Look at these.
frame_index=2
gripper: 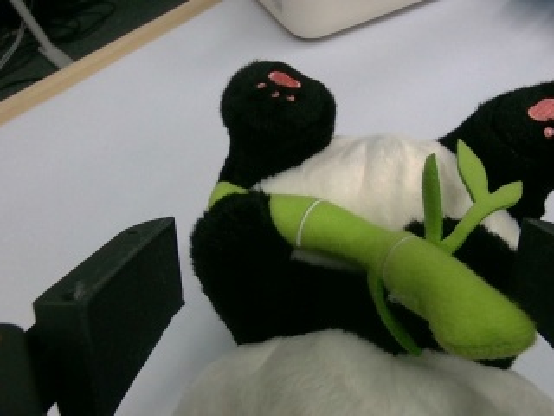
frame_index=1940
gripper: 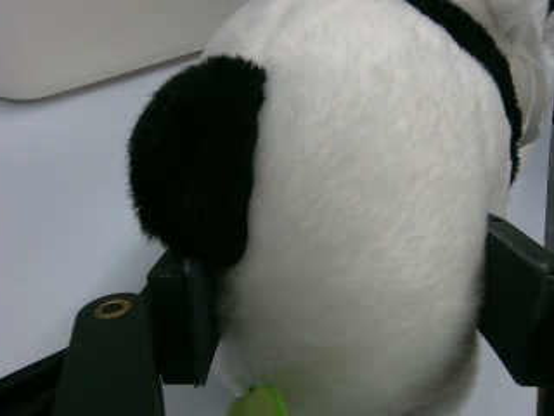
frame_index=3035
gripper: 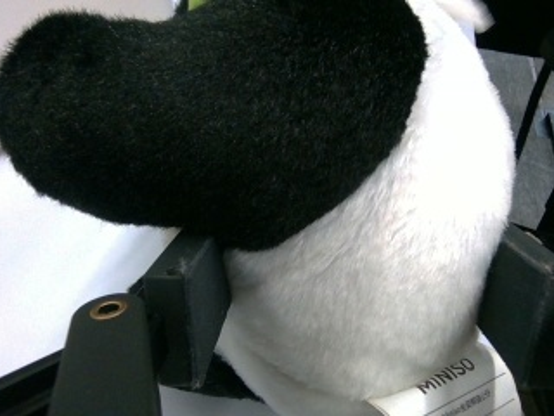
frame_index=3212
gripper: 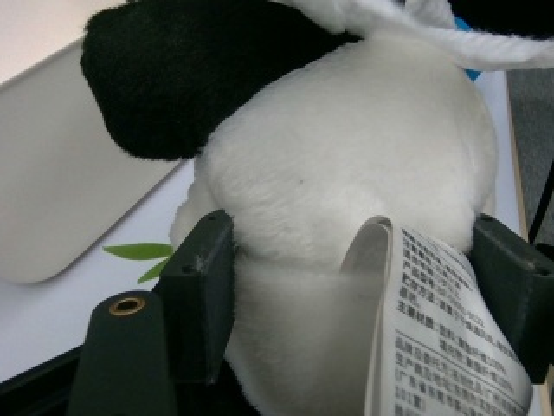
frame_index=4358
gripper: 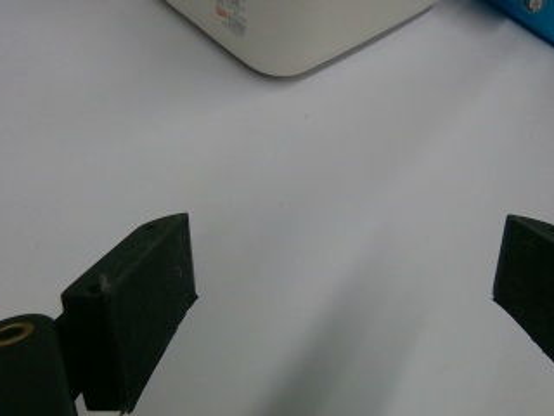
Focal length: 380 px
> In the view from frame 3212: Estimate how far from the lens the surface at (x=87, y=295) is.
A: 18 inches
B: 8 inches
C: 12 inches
C: 12 inches
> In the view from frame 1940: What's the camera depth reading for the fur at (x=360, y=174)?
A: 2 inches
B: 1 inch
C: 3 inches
C: 3 inches
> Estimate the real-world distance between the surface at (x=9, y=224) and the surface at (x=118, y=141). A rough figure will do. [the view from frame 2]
4 inches
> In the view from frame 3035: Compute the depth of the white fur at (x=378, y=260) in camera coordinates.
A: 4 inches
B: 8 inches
A: 4 inches
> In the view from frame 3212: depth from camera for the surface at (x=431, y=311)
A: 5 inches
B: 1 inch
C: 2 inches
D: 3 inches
D: 3 inches
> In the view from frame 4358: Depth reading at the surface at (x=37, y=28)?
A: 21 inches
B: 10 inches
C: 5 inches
B: 10 inches
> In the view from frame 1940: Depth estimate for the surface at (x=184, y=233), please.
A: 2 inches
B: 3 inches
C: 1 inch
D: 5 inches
B: 3 inches
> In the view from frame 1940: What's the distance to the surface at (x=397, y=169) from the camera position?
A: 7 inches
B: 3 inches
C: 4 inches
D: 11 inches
B: 3 inches
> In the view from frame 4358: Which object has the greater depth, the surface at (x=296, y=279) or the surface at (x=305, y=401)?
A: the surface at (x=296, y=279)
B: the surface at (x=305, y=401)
A: the surface at (x=296, y=279)
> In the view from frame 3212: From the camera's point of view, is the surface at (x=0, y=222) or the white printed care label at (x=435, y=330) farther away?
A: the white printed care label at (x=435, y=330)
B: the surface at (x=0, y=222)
B: the surface at (x=0, y=222)
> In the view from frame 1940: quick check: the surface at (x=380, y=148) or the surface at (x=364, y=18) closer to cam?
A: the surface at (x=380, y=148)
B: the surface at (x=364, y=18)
A: the surface at (x=380, y=148)
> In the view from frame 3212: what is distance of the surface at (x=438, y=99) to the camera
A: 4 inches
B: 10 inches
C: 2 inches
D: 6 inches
A: 4 inches
